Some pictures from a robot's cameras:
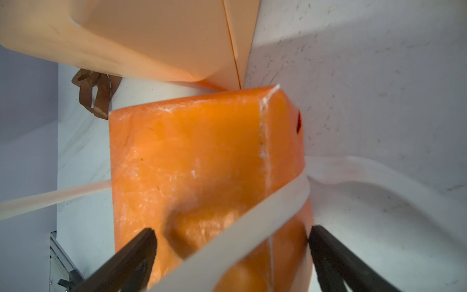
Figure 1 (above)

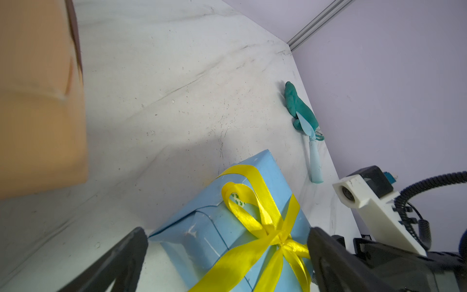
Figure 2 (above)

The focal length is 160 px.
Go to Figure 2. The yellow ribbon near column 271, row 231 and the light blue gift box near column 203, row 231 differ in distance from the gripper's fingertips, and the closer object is the light blue gift box.
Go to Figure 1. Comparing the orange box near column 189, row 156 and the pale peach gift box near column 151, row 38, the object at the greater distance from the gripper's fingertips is the pale peach gift box.
